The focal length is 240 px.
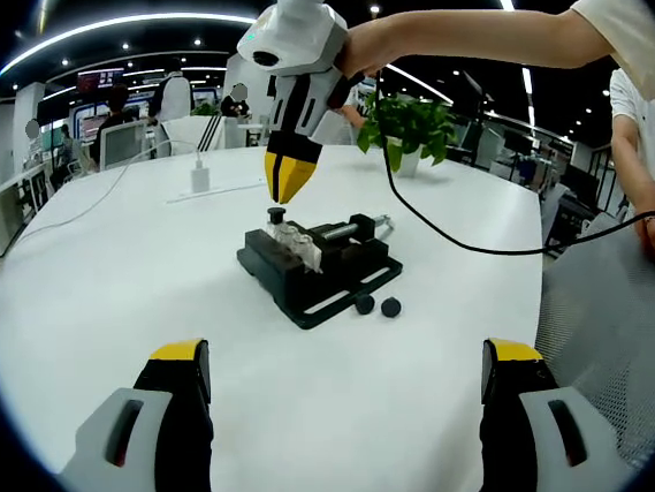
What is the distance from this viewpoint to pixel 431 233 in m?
0.39

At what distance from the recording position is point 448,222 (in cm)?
44.8

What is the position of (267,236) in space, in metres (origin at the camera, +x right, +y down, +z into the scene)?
(-0.059, -0.009, 0.235)

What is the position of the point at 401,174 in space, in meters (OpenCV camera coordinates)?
(0.241, -0.235, 0.754)

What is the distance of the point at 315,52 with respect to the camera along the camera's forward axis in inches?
5.61

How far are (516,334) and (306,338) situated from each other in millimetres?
218

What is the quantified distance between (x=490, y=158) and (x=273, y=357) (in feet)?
18.11

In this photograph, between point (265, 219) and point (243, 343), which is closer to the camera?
point (243, 343)

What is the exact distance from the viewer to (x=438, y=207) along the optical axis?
1.710 ft

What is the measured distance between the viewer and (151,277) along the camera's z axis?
219mm

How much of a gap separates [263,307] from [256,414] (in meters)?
0.10

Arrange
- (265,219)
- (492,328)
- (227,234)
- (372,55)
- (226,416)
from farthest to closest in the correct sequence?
(265,219)
(227,234)
(492,328)
(372,55)
(226,416)

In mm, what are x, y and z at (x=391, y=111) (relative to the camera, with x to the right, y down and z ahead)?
(202, -432, 678)

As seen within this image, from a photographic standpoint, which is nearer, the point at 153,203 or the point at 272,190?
the point at 272,190

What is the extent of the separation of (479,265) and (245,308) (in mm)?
319

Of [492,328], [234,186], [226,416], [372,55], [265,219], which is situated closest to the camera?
[226,416]

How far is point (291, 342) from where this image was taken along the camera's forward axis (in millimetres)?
180

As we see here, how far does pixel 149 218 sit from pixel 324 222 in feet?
1.02

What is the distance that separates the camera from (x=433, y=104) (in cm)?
65.7

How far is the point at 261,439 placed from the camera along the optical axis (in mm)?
109

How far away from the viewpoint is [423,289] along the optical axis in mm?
254

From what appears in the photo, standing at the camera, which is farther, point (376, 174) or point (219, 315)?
point (376, 174)

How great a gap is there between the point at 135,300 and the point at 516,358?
0.975 feet
